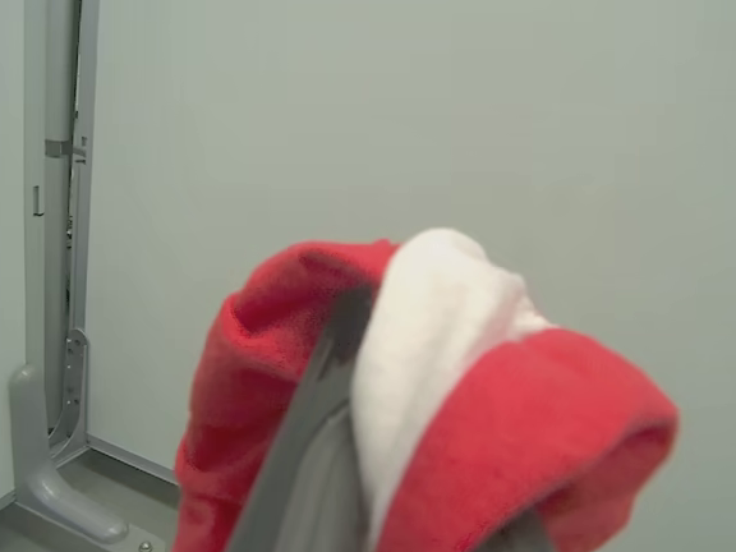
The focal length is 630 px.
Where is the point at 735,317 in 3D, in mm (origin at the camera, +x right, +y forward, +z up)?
(336, 570, -38)

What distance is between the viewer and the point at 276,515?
68 millimetres

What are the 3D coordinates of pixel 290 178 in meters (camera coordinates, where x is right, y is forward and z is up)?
(-0.085, 0.686, 0.108)

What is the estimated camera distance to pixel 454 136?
0.61 m

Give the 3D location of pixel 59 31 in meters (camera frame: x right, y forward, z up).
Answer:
(-0.347, 0.679, 0.275)

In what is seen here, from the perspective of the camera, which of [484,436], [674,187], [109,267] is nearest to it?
[484,436]

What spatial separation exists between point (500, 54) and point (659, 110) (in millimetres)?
152

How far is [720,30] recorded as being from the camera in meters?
0.51

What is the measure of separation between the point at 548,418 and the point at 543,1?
56.4 cm

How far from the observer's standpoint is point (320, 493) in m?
0.07

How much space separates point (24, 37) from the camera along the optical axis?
604 mm

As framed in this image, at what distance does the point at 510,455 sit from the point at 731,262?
58.1 centimetres

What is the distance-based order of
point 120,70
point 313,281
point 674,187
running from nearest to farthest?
point 313,281
point 674,187
point 120,70

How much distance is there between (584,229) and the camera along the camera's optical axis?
0.60 metres

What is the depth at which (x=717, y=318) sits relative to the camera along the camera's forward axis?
576mm

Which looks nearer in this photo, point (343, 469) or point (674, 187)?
point (343, 469)

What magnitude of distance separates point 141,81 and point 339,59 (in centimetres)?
25.3

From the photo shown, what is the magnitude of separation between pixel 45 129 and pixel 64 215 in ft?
0.46

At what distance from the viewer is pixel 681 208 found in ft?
1.85

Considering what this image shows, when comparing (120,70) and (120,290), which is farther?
(120,290)

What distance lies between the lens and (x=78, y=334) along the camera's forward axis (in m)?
0.85

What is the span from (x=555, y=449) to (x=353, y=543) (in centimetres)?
2.5

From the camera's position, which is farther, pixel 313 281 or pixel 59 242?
pixel 59 242
